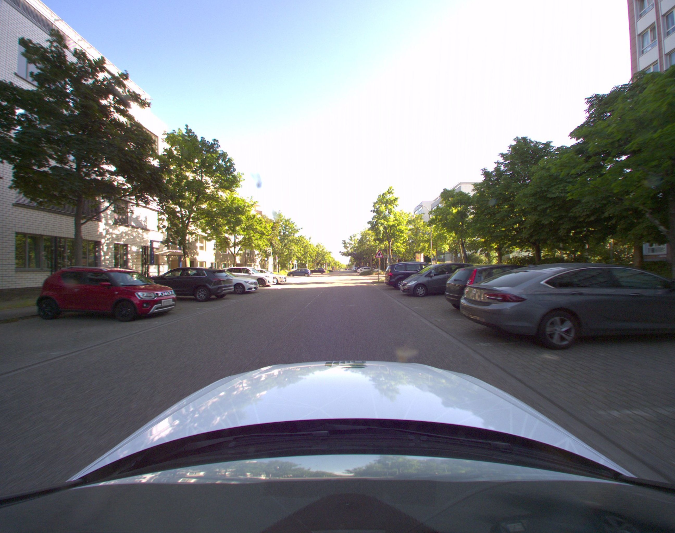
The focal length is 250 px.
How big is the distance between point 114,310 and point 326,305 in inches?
264

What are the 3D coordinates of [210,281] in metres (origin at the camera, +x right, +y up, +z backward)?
(-6.17, -0.78, -11.81)

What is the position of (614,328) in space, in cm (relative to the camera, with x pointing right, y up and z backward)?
(473, -108, -439)

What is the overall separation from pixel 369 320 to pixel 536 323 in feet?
12.7

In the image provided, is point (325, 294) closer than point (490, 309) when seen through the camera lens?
No

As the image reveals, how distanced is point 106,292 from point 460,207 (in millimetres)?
19408

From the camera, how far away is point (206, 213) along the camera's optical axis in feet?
56.1

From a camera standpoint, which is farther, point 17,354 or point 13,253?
point 13,253

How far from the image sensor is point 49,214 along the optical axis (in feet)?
49.5

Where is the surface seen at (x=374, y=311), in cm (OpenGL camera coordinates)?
(112, -159, -881)

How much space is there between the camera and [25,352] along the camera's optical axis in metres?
4.92

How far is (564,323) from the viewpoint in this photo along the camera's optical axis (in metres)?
4.40

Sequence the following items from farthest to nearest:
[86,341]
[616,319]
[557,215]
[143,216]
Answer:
[143,216]
[557,215]
[86,341]
[616,319]

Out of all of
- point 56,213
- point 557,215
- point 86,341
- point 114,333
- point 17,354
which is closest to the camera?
point 17,354

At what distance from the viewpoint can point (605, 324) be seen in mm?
4382

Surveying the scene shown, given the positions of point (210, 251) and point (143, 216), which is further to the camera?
point (210, 251)

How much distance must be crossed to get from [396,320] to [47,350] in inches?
302

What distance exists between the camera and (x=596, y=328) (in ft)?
14.4

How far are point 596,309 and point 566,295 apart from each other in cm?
51

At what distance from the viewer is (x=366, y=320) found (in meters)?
7.23

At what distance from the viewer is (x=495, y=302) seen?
4.66 meters

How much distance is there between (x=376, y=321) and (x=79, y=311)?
8.95 metres

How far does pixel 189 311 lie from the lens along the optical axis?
923 cm
